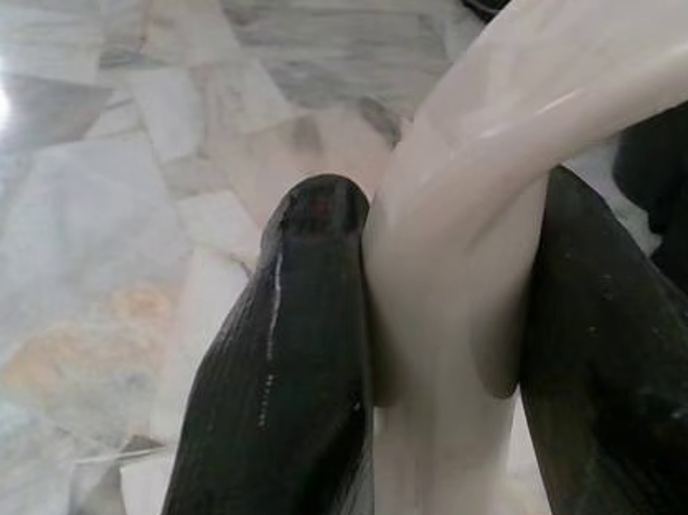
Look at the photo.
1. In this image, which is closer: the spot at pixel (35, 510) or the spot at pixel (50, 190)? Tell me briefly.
The spot at pixel (35, 510) sits closer.
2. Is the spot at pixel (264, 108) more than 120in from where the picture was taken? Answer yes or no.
no
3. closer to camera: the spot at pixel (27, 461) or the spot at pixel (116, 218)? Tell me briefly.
Pretty sure it's the spot at pixel (27, 461).
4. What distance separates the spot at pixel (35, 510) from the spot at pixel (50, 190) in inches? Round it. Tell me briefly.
Straight line: 22in.
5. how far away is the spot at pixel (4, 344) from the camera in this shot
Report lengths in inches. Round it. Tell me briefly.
Roughly 35in from the viewpoint.
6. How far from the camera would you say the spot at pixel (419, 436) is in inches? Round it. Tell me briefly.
It's roughly 3in from the lens.
